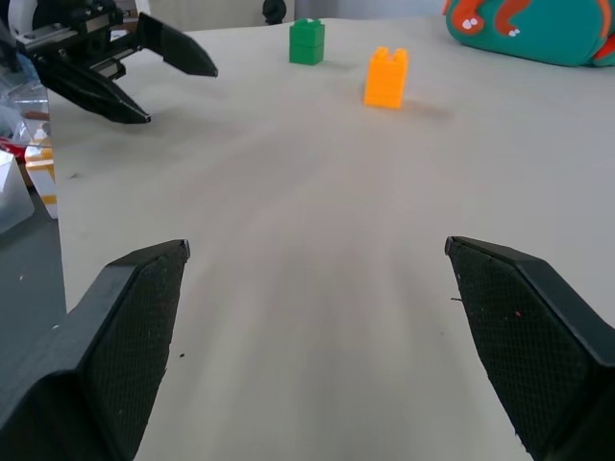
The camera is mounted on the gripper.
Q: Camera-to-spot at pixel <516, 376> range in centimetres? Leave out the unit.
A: 7.2
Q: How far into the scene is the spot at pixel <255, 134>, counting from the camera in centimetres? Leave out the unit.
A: 27.6
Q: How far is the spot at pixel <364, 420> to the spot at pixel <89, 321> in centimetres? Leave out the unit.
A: 8.5
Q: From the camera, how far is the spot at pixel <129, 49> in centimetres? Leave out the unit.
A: 30.1
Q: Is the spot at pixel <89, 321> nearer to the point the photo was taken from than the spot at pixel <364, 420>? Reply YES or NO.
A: YES
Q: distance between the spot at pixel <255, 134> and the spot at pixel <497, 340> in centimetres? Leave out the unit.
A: 23.0
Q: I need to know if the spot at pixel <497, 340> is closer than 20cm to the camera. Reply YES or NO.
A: YES
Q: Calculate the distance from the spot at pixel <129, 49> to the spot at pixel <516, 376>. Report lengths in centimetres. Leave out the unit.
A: 33.7
